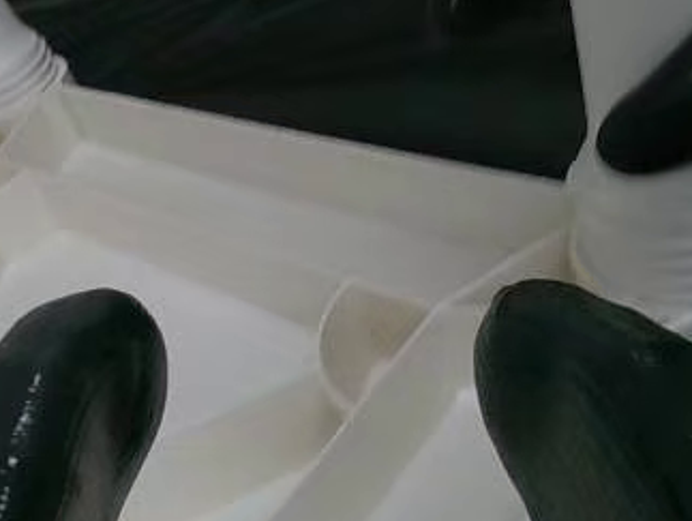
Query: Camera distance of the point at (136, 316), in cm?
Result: Around 9.0 cm.
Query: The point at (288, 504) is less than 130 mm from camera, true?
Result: No.
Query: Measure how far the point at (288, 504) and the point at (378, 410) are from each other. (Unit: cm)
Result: Around 2.9 cm.
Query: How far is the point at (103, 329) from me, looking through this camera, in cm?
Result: Around 8.2 cm.
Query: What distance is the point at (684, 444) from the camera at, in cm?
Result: Around 6.9 cm.
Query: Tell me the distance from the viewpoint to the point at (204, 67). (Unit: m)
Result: Around 0.478 m.
